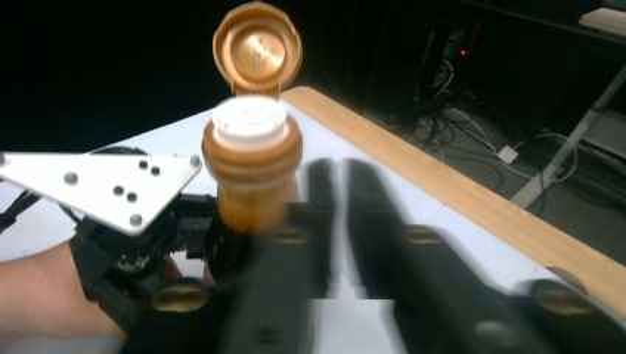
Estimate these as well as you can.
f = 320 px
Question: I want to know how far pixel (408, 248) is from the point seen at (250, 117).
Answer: Roughly 0.08m

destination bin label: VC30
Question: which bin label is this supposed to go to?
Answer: it's supposed to go to the bin labelled VC30.

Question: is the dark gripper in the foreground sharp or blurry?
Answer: pretty blurry

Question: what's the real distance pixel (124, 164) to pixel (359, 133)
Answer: Roughly 0.44m

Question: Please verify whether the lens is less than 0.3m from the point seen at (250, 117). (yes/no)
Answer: Yes

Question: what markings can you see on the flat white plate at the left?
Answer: it has several dark holes and some round screw heads on it.

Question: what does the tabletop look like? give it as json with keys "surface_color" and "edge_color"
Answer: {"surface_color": "white", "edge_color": "light brown"}

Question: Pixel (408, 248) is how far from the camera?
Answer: Roughly 0.07m

